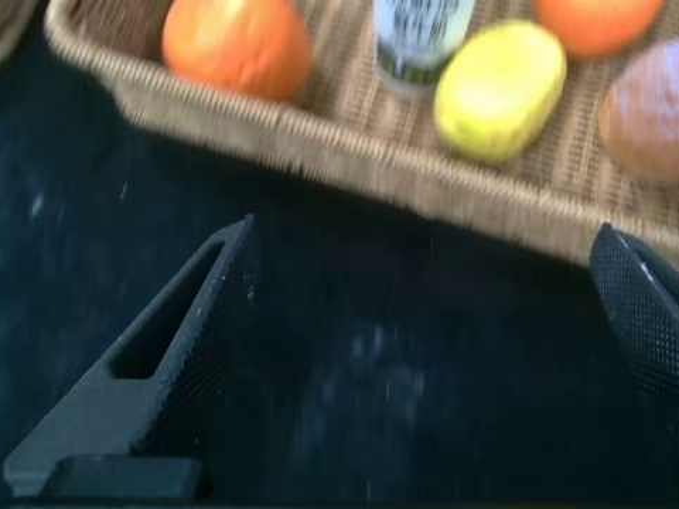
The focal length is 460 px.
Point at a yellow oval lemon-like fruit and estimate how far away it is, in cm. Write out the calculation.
Pixel: (502, 78)
Opposite edges: (458, 152), (541, 28)
Size in the image = sqrt((541 - 458)**2 + (152 - 28)**2) = 149 px
Real size ~ 7.6 cm
Distance from the camera = focal length * real size / size in the image = 460 * 7.6 / 149 = 23.5 cm
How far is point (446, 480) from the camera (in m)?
0.251
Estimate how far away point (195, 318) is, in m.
0.090
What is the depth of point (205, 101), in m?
0.226
